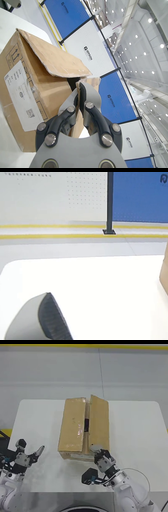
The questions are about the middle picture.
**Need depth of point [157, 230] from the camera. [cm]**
Around 240.5 centimetres

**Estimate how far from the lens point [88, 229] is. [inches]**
Around 91.7 inches

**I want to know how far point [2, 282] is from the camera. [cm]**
Around 43.7 centimetres

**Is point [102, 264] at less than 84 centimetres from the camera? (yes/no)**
Yes

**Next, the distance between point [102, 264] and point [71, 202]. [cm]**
Around 179.0 centimetres

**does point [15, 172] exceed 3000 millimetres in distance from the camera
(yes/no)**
No

